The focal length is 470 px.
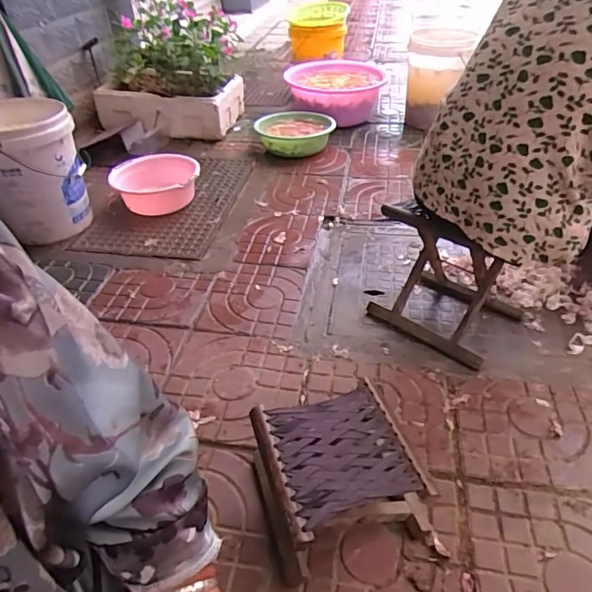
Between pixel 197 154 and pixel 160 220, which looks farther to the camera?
pixel 197 154

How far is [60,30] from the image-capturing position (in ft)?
6.572

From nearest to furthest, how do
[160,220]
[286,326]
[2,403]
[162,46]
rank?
[2,403]
[286,326]
[160,220]
[162,46]

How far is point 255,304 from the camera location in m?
1.279

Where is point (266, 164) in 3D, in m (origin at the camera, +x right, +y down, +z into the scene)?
(-0.126, -0.571, 2.038)

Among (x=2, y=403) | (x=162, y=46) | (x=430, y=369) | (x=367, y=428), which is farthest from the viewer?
(x=162, y=46)

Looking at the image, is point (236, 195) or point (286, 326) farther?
point (236, 195)

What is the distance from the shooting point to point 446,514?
82.8cm

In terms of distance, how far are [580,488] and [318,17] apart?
8.407ft

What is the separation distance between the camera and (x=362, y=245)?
152.8 cm

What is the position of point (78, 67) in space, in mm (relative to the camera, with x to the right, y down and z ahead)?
(-986, -1037, 2131)

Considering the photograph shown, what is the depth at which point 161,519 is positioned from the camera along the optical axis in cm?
33.9

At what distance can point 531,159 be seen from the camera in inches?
30.94

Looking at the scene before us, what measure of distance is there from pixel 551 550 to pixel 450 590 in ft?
0.622

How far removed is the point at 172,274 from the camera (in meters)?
1.404

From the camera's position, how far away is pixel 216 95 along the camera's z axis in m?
2.179

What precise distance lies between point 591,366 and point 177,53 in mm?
2055

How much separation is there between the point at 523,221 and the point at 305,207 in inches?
38.45

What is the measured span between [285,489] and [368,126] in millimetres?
2009

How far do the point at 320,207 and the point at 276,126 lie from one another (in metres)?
0.636

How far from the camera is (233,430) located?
0.961 m

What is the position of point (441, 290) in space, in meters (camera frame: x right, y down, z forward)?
(0.410, -0.017, 1.328)

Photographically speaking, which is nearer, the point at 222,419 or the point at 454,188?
the point at 454,188
